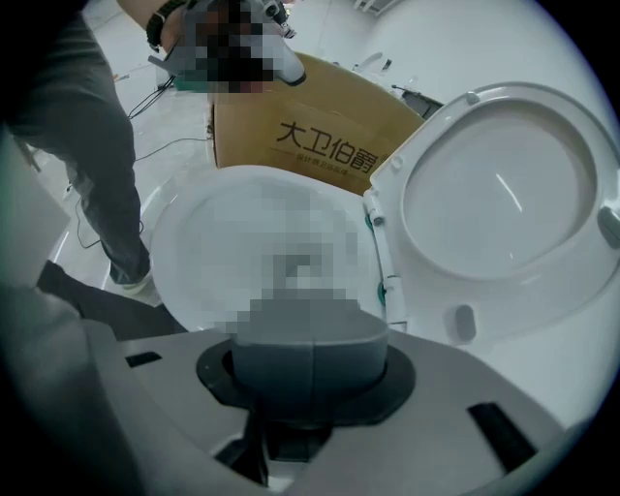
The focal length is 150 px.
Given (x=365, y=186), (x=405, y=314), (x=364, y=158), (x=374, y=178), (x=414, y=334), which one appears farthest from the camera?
(x=365, y=186)

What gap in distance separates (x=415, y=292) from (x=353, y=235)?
0.163 meters

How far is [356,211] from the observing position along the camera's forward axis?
1.092 feet

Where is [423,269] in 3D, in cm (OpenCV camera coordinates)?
(15.8, 3.4, 17.1)

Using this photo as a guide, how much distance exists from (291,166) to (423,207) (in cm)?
44.1

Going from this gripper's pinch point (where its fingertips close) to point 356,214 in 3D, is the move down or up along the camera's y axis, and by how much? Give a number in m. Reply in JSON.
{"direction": "up", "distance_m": 0.124}

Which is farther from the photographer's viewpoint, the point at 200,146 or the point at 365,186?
the point at 200,146

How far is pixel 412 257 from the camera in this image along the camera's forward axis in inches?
7.68

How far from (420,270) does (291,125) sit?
49.1 centimetres

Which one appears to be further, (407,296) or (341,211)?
(341,211)

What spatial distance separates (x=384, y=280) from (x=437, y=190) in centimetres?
17.3

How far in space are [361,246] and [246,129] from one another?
48.7 centimetres

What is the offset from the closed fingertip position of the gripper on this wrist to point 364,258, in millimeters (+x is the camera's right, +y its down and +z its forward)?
(115, -28, 167)

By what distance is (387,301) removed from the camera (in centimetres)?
20.8

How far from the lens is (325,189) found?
33.9 cm

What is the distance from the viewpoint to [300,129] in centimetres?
37.9

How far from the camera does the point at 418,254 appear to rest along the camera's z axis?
18.1 cm

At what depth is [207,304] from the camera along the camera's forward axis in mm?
162

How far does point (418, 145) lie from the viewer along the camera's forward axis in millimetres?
210

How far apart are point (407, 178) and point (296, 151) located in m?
0.364

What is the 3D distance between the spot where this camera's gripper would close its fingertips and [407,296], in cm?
17.1

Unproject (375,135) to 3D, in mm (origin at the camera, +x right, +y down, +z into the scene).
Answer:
(206, -344, 372)

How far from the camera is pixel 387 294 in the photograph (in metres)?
0.210

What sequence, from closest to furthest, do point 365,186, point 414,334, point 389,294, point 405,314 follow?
point 414,334 → point 405,314 → point 389,294 → point 365,186

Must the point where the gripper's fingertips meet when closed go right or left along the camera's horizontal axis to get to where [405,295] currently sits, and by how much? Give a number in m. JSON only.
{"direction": "right", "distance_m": 0.149}

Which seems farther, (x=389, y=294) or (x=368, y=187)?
(x=368, y=187)

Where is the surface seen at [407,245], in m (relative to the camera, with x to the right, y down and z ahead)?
(0.154, 0.001, 0.206)
